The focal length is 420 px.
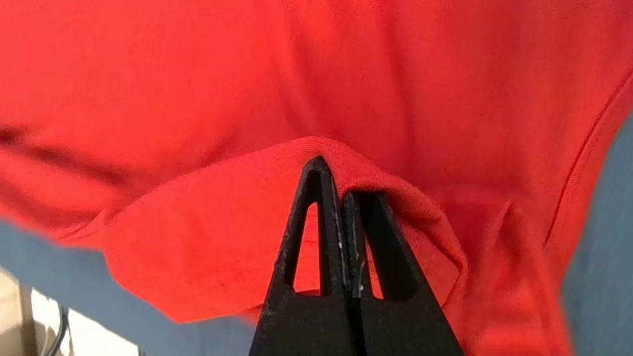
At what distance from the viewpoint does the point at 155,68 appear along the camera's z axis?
0.220 meters

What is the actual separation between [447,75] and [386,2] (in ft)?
0.123

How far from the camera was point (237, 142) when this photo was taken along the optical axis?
20.7 centimetres

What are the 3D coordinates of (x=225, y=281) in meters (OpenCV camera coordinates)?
(-0.042, 0.048, 0.191)

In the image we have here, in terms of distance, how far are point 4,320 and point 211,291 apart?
67.14 inches

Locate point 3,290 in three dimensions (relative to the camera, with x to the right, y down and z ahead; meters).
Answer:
(-1.108, 0.399, 1.417)

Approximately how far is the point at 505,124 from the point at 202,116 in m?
0.139

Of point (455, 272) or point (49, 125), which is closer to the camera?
point (455, 272)

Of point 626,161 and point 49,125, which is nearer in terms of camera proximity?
point 626,161

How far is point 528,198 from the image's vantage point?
0.156m

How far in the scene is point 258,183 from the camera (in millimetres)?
163

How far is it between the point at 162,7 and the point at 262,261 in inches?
5.47

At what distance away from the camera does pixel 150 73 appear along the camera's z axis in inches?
8.76

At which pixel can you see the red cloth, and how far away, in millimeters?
(205, 43), 204 millimeters

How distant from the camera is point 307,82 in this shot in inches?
7.20

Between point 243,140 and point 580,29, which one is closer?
point 580,29

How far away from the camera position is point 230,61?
0.658 feet

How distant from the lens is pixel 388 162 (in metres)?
0.175
